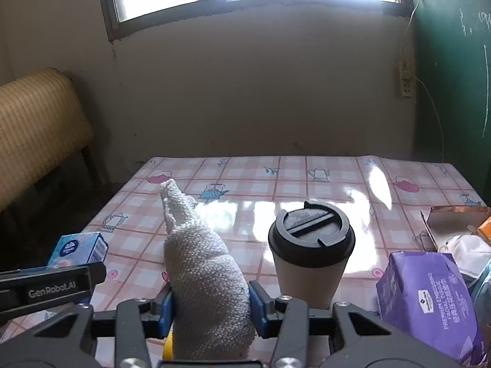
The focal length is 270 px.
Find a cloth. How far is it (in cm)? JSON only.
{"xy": [212, 322], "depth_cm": 11.0}
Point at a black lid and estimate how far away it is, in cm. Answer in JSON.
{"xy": [311, 236], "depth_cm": 23.1}
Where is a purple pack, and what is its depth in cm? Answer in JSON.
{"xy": [424, 297], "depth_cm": 18.5}
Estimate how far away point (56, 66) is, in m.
1.086
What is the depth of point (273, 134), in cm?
116.0
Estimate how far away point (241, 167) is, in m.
0.619
